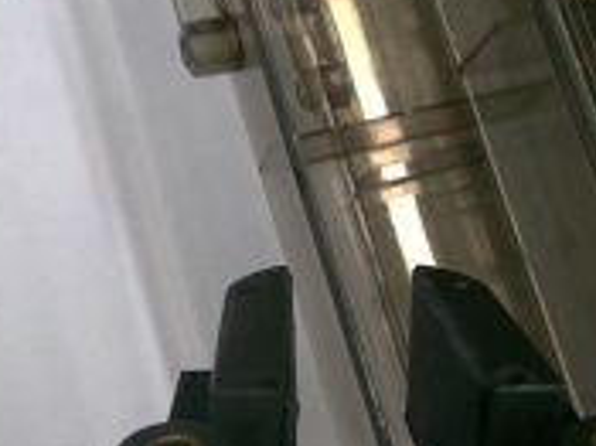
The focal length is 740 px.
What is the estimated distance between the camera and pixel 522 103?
0.393 ft

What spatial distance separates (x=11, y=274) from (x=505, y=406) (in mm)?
143

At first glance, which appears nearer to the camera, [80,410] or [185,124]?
[80,410]

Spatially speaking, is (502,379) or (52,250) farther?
(52,250)

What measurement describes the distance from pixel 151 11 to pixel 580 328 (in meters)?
0.15

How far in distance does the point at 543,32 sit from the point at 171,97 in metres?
0.11

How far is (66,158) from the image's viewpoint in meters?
0.19

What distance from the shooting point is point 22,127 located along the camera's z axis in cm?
19.3

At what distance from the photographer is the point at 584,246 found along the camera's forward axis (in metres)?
0.11

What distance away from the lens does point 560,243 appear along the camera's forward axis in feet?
0.39

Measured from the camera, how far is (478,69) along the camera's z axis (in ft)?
0.42

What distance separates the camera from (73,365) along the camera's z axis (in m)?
0.18

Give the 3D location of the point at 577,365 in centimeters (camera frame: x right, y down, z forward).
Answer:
(4.1, 2.1, 10.8)

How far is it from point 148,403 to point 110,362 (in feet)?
0.04

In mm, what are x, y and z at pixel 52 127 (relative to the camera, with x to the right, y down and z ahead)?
(-64, -25, 194)

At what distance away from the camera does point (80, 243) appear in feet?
0.61

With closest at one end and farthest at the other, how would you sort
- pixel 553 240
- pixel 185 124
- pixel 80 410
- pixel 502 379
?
pixel 502 379 → pixel 553 240 → pixel 80 410 → pixel 185 124

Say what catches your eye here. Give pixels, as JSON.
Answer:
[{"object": "thin clear panel", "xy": [352, 369]}]
